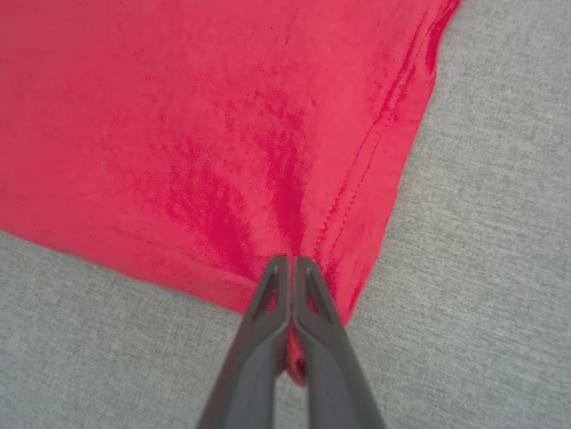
From the lens, the spot at pixel (123, 92) is about 175 mm away.
The spot at pixel (212, 165) lies at roughly 156 mm from the camera.
The image puts the spot at pixel (232, 195) at a depth of 150 mm.
As for the spot at pixel (433, 102) and the spot at pixel (466, 296), the farther away is the spot at pixel (433, 102).
Relative to the camera, the spot at pixel (10, 368) sits at a depth of 157 mm.
distance from the spot at pixel (466, 296) to the spot at pixel (294, 64) is roughly 118 mm
The spot at pixel (294, 64) lies at roughly 165 mm from the camera.
